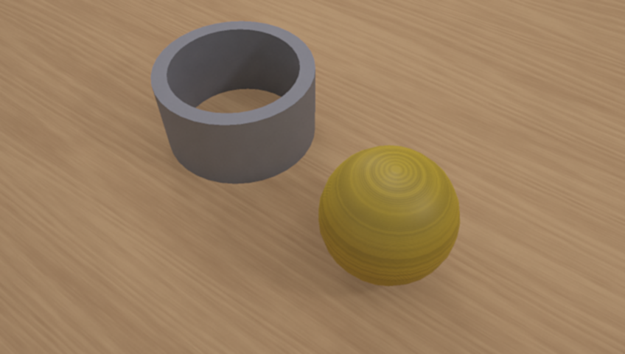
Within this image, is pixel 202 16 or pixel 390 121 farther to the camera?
pixel 202 16

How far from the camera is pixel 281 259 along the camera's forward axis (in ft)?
0.88

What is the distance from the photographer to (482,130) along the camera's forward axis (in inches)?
12.98

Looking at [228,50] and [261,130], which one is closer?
[261,130]

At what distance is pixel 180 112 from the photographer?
271 mm

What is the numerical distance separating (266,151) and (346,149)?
0.06 meters

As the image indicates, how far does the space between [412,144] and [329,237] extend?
0.380 ft

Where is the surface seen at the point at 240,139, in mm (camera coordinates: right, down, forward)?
(-38, -20, 273)

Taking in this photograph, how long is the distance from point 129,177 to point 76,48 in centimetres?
14.4

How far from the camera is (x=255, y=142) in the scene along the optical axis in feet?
0.91

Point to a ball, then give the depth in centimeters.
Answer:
[389,215], 21.3 centimeters

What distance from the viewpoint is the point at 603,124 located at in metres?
0.33

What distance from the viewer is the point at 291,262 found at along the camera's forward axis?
10.54 inches

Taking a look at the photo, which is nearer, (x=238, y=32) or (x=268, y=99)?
(x=238, y=32)

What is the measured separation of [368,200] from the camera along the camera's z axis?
0.709 feet

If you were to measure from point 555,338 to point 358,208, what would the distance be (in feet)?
0.38

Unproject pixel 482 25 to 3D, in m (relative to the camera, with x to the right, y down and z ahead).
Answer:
(0.134, -0.119, 0.404)

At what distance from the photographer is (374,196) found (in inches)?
8.48
